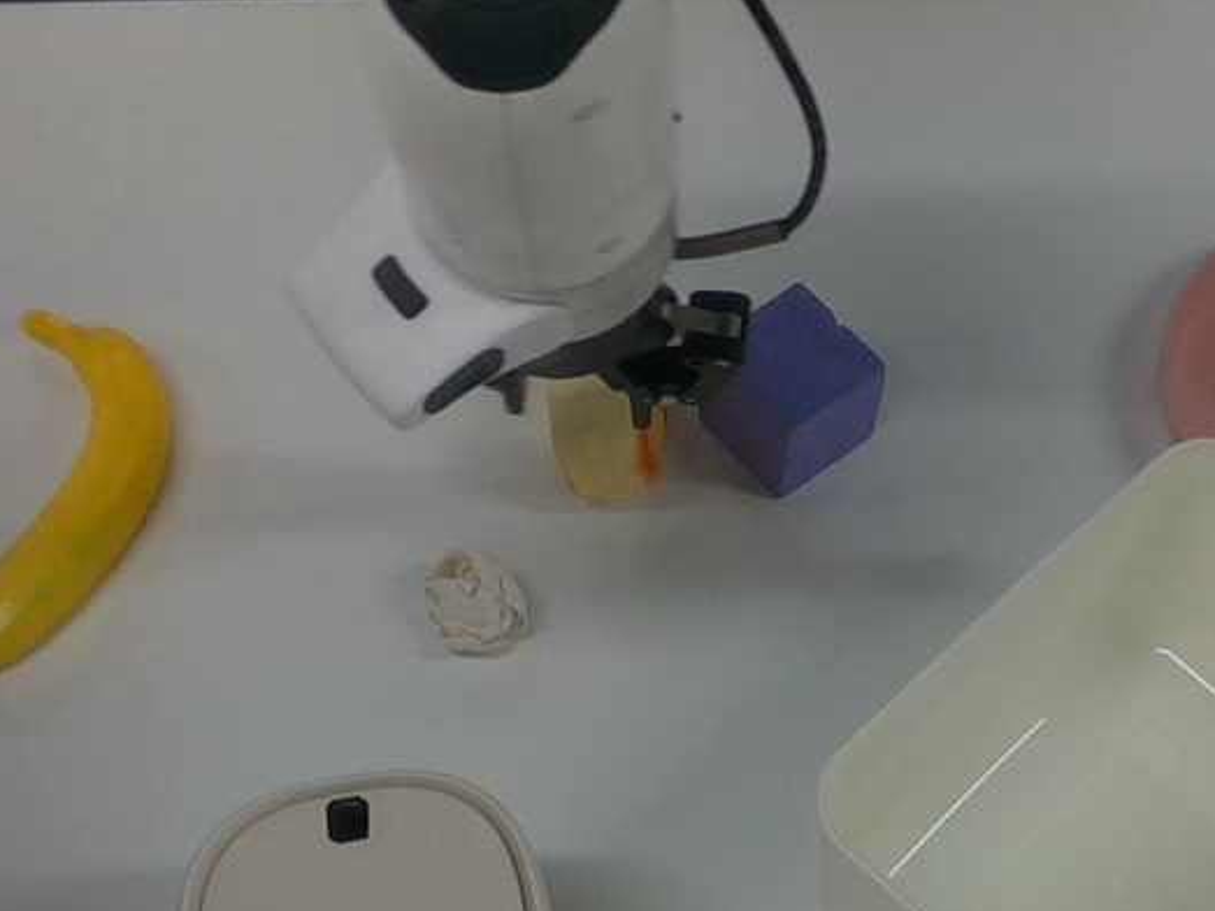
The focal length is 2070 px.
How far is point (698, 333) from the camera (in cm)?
77.8
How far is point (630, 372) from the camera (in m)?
0.798
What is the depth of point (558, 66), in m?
0.530
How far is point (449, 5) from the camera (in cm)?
52.5
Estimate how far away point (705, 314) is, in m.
0.776
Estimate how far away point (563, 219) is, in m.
0.595
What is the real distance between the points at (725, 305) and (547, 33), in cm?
25.9
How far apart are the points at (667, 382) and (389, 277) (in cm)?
18.8
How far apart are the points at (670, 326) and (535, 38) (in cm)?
24.5
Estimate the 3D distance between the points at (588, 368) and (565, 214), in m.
0.149
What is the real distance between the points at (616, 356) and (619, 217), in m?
0.123
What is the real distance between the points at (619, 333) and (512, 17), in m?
0.203
